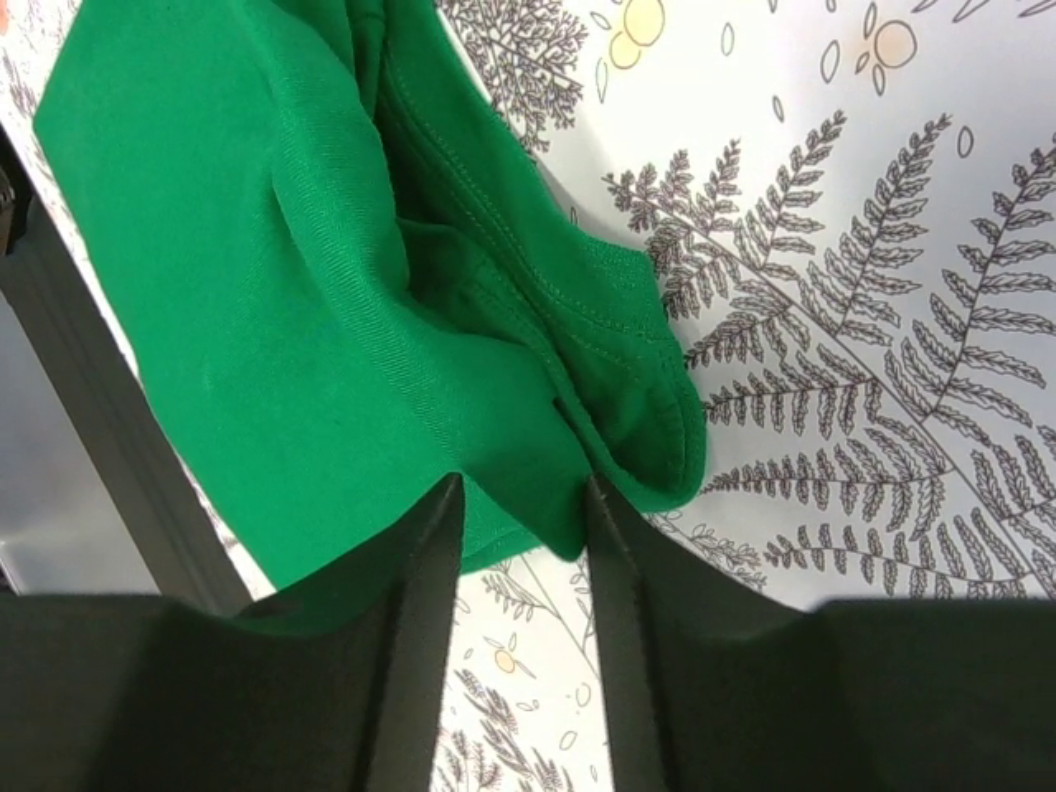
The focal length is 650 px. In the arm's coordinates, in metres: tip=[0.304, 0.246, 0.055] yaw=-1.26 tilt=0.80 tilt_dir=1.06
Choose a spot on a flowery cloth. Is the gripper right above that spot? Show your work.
Flowery cloth: pixel (830, 169)
Going straight down, the gripper lands at: (522, 486)
Offset right in the image: about 0.050 m
Offset up in the image: about 0.069 m
Image right, in the arm's axes = (cos(yaw), sin(yaw)) = (cos(-1.26), sin(-1.26)) = (0.306, -0.952)
Image up, in the arm's axes = (-sin(yaw), cos(yaw)) = (0.952, 0.306)
Move = offset right * image right + offset up * image up = 0.050 * (0.306, -0.952) + 0.069 * (0.952, 0.306) = (0.081, -0.026) m
Goal = tip + move = (0.304, 0.246) + (0.081, -0.026) = (0.385, 0.220) m
Length of the move = sqrt(0.081^2 + (-0.026)^2) = 0.085 m
Lined up (within 0.02 m)? 0.085 >= 0.02, so no
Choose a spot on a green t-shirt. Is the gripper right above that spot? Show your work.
Green t-shirt: pixel (357, 296)
Going straight down, the gripper lands at: (522, 486)
Offset right in the image: about -0.020 m
Offset up in the image: about 0.044 m
Image right, in the arm's axes = (cos(yaw), sin(yaw)) = (cos(-1.26), sin(-1.26)) = (0.306, -0.952)
Image up, in the arm's axes = (-sin(yaw), cos(yaw)) = (0.952, 0.306)
Move = offset right * image right + offset up * image up = -0.020 * (0.306, -0.952) + 0.044 * (0.952, 0.306) = (0.036, 0.033) m
Goal = tip + move = (0.304, 0.246) + (0.036, 0.033) = (0.340, 0.279) m
Length of the move = sqrt(0.036^2 + 0.033^2) = 0.049 m
Lined up (within 0.02 m)? 0.049 >= 0.02, so no
